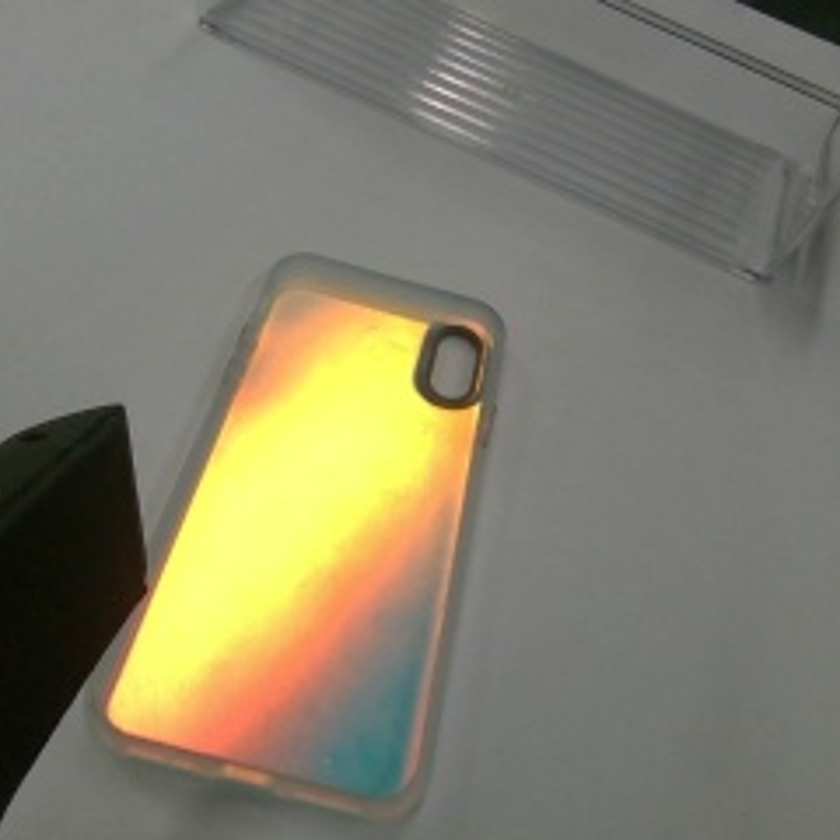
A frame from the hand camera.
Q1. What's the grasp width for the phone case at 309,533?
A. 3.0 inches B. 2.0 inches
A1. A.

Q2. Can you tell how far the phone case at 309,533 is from the camera?
A. 12.6 inches B. 20.7 inches C. 7.6 inches
A2. C.

